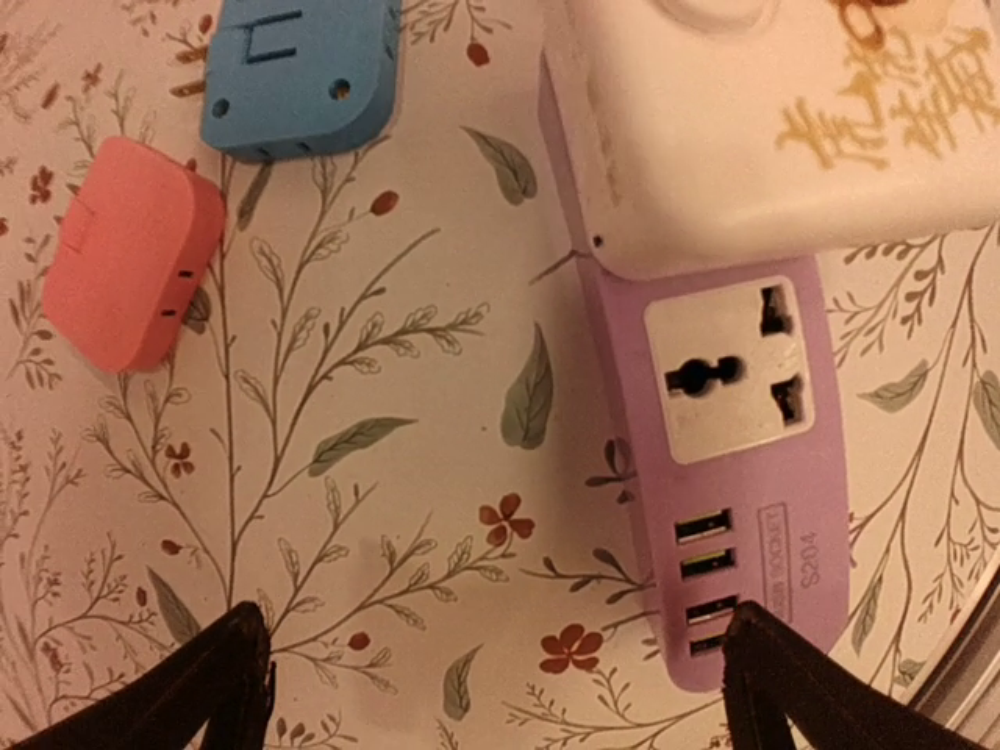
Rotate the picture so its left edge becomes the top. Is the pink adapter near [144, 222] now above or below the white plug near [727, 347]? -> above
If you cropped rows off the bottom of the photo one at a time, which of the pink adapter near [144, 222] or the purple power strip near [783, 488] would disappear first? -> the purple power strip
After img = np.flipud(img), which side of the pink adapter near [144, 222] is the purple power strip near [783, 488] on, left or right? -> right
